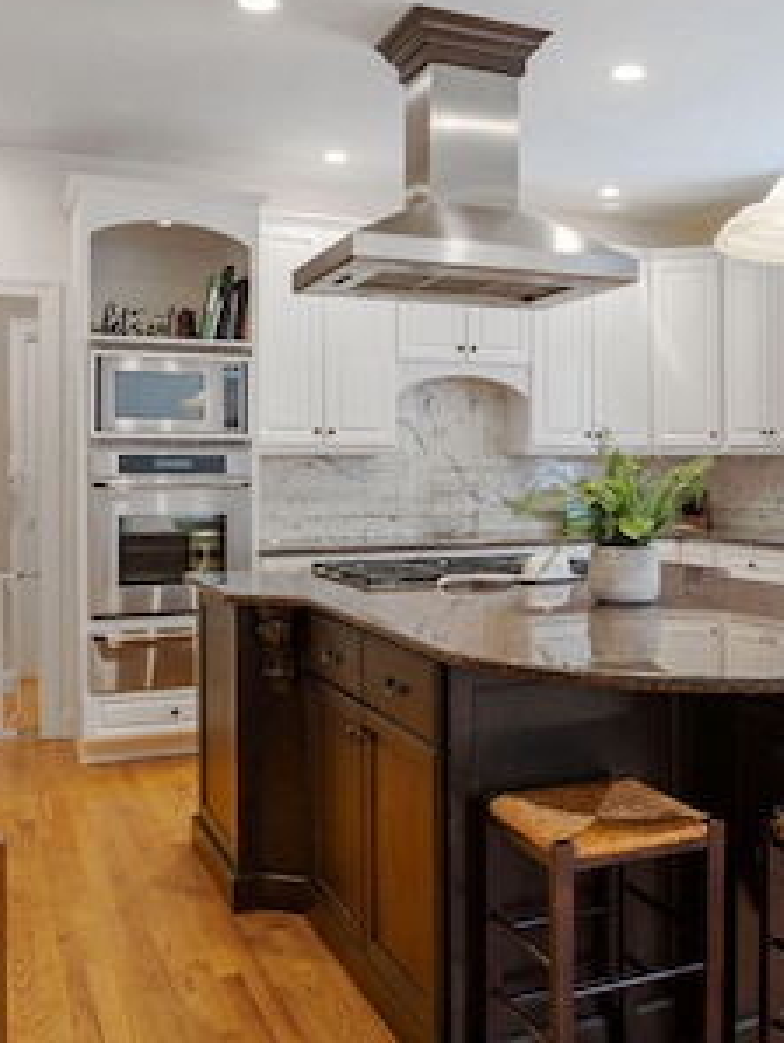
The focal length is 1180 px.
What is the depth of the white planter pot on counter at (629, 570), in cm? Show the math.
Edges: (588, 574), (662, 574)
Actual span ≈ 18.6 cm
Apparent span = 662 − 588 = 74 px
Distance from the camera = focal length × actual span ÷ apparent span = 1180 × 18.6 ÷ 74 = 296.6 cm
